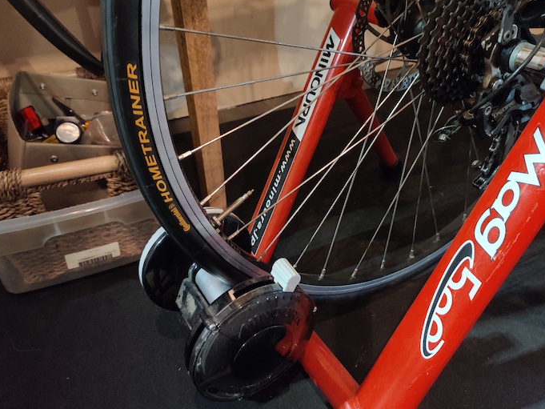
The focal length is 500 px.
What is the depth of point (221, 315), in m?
0.438
